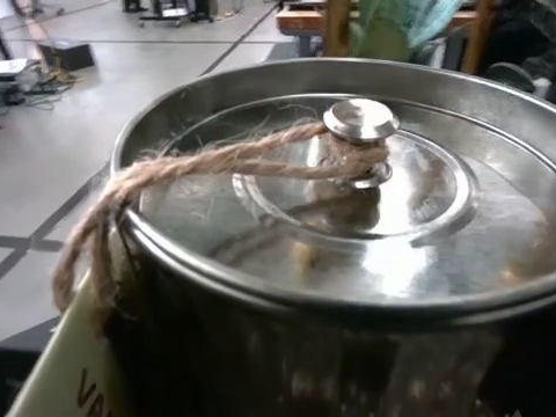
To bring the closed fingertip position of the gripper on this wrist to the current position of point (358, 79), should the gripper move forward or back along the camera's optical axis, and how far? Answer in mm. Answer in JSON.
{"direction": "forward", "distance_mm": 42}

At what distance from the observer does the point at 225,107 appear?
0.14 meters

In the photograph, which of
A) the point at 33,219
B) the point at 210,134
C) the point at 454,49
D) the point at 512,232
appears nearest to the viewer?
the point at 512,232

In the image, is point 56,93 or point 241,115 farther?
point 56,93

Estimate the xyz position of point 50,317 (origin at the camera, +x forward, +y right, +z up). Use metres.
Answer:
(1.386, -0.813, -0.392)

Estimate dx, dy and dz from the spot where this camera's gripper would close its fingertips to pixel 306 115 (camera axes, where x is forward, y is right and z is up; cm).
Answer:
(3.5, -0.6, 5.6)

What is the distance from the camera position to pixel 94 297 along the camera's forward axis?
0.07 meters

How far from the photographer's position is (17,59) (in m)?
3.47

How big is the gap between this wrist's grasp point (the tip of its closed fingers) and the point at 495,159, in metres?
0.06

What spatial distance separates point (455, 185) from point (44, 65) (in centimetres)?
425.2

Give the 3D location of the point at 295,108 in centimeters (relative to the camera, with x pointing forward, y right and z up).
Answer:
(14.6, 0.7, 3.9)

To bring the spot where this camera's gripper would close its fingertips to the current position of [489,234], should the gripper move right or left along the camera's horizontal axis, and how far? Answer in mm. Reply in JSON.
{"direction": "right", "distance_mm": 34}

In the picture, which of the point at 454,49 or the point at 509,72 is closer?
the point at 509,72

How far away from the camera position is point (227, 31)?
4446 millimetres

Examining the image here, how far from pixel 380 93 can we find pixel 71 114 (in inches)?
127.64

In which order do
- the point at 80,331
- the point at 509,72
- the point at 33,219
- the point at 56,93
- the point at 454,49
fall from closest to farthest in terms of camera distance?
1. the point at 80,331
2. the point at 509,72
3. the point at 454,49
4. the point at 33,219
5. the point at 56,93

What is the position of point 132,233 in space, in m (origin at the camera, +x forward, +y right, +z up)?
(0.067, -0.025, -0.004)

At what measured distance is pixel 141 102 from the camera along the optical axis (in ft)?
9.84

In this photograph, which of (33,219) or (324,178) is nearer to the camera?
(324,178)

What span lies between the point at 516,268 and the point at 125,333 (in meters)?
0.08

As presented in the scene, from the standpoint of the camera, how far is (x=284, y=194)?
3.91 inches

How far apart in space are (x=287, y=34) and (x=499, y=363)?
5.029 feet

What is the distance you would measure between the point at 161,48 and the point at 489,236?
4.61 m

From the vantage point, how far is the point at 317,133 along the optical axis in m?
0.11

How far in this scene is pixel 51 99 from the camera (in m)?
3.16

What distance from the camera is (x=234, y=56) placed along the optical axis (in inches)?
140.06

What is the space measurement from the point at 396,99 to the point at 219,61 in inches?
146.88
